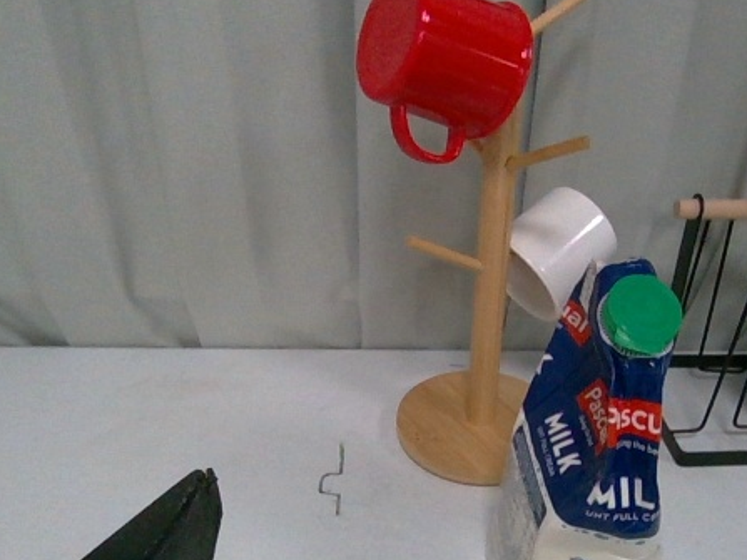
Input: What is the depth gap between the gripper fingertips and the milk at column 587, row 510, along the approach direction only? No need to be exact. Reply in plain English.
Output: The forward distance from the fingertips along the approach axis to the milk at column 587, row 510 is 5 in.
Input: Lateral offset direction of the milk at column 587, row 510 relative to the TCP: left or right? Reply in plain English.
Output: From the hand's current position, the milk at column 587, row 510 is to the right.
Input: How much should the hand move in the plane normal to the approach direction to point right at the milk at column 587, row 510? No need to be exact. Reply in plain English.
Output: To line the gripper up with the milk at column 587, row 510 in its own frame, it should move 2 in to the right and 5 in down.
